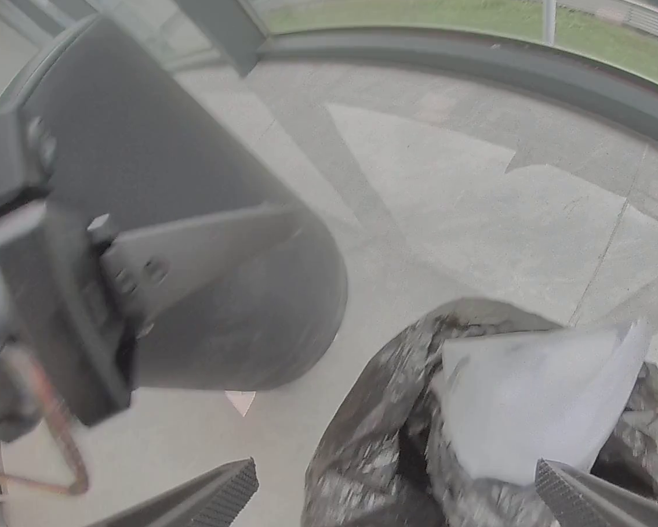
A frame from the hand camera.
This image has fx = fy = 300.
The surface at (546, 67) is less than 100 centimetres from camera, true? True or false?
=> True.
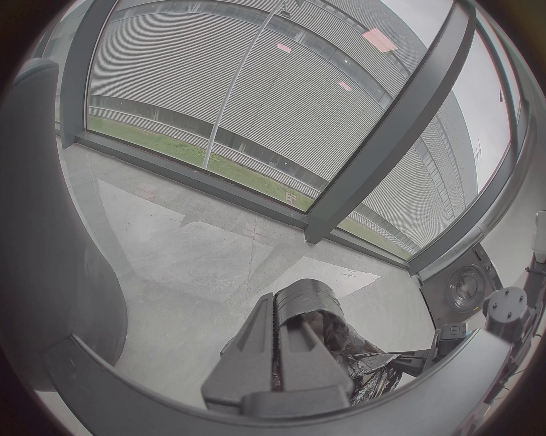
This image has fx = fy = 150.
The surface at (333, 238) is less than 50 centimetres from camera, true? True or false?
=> False.
